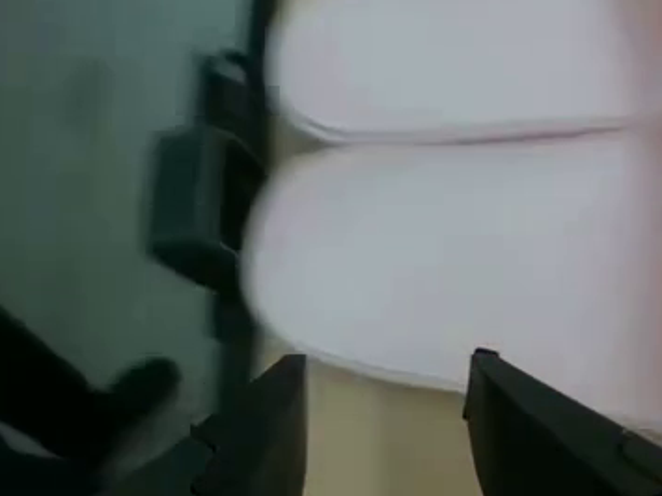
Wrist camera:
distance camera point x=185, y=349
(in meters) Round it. around 1.07 meters
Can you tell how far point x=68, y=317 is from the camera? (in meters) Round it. around 1.15 meters
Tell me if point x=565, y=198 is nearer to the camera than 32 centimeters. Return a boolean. true
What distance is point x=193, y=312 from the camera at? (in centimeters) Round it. around 109 centimeters
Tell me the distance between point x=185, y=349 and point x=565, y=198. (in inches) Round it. around 38 inches
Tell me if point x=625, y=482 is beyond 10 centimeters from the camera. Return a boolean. false
